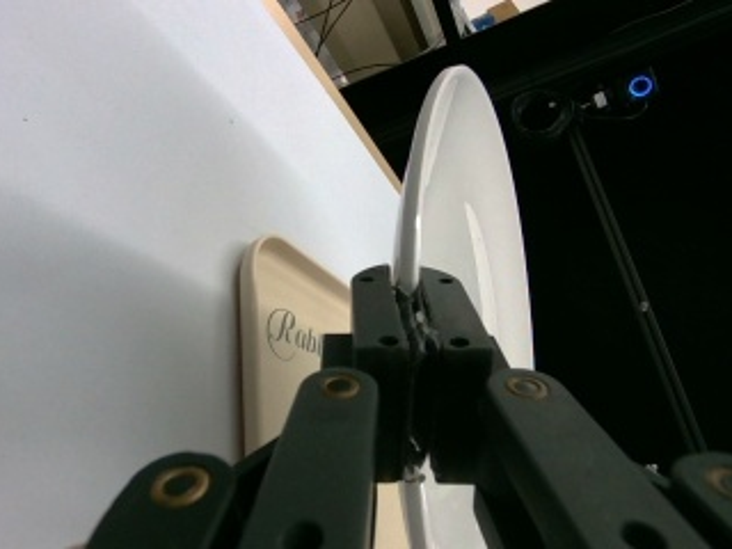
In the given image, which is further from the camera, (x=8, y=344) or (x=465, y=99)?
(x=465, y=99)

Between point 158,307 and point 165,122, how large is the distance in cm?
9.4

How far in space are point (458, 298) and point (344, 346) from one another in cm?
2.9

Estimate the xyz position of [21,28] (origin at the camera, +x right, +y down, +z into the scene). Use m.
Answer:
(-0.121, -0.086, 0.172)

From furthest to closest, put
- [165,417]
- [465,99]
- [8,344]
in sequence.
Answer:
[465,99]
[165,417]
[8,344]

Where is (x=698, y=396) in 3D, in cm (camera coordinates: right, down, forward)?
(65.4, 24.1, 97.4)

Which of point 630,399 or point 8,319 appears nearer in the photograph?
point 8,319

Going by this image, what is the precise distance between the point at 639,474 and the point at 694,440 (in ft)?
3.790

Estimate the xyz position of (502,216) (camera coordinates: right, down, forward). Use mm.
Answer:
(69, -30, 252)

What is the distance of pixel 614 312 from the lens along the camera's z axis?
102.0 cm

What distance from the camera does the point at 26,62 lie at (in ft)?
0.559

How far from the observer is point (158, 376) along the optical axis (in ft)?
0.626

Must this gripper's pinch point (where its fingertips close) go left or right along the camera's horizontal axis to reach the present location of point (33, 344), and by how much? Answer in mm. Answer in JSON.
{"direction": "left", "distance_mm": 108}

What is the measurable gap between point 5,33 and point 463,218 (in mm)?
188

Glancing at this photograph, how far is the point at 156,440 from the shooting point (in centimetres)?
18.1

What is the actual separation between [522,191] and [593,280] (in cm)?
23.5

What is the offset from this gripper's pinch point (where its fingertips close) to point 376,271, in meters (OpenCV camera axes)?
(-0.006, -0.008, 0.027)

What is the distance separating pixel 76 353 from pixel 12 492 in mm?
44

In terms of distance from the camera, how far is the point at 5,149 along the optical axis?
0.155m

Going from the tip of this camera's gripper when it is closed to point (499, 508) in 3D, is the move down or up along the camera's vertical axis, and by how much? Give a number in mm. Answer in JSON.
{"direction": "down", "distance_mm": 26}

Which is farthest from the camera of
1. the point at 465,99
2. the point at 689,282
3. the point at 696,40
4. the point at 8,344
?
the point at 689,282

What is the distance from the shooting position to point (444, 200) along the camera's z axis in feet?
0.715

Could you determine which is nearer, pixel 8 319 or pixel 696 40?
pixel 8 319

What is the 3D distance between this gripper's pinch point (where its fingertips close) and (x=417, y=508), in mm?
42

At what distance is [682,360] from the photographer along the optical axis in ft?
3.210

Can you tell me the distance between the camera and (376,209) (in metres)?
0.552

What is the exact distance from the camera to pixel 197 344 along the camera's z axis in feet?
0.710
